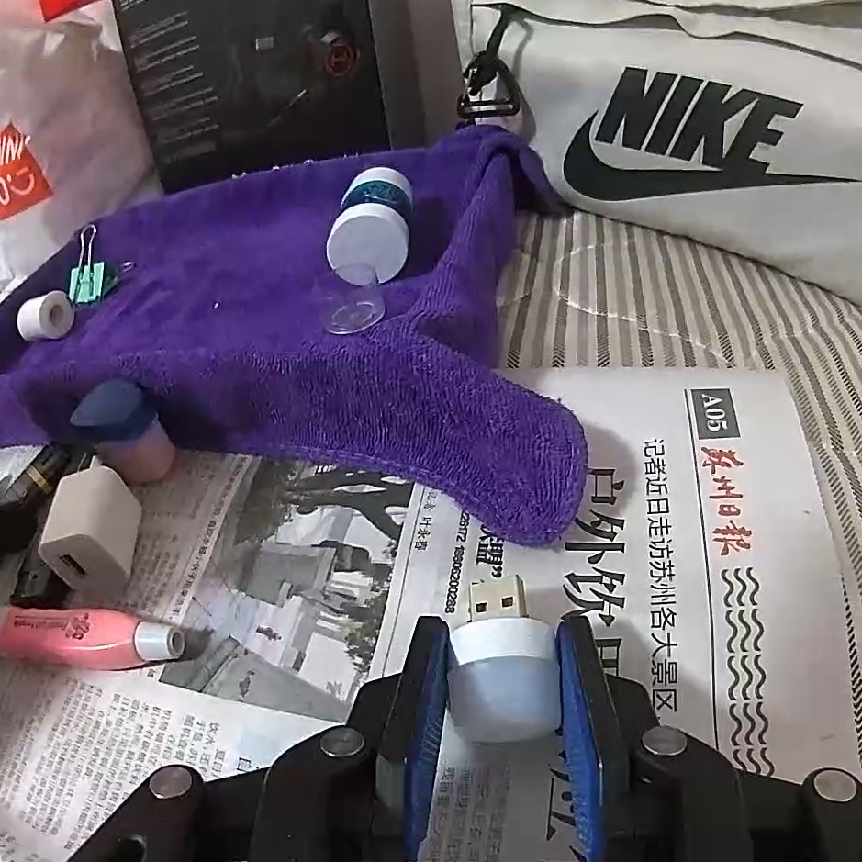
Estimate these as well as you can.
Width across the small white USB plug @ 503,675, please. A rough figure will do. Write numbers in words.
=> Two centimetres.
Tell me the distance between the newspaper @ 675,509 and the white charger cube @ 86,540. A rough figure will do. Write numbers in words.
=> Seventeen centimetres.
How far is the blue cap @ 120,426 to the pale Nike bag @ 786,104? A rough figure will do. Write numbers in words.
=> Twenty-eight centimetres.
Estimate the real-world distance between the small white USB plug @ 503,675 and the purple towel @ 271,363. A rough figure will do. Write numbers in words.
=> Eleven centimetres.
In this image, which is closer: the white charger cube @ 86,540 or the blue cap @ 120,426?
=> The white charger cube.
